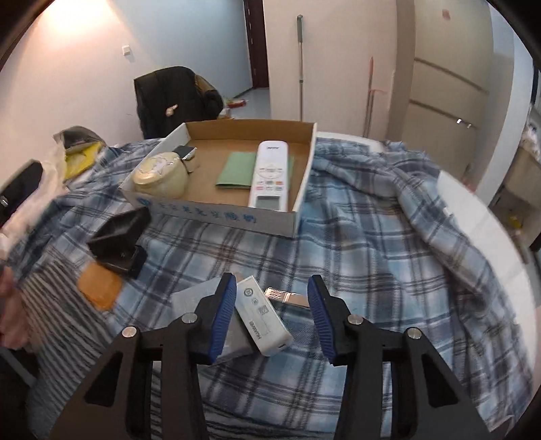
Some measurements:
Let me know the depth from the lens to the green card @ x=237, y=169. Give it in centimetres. 27.2 centimetres
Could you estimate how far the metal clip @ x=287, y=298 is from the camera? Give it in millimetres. 164 millimetres
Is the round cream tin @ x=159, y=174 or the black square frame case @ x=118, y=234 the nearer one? the black square frame case
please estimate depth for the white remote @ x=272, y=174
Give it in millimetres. 240 millimetres
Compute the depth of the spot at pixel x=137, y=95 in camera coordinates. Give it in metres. 1.055 metres
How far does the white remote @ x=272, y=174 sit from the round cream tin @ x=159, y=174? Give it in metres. 0.138 metres
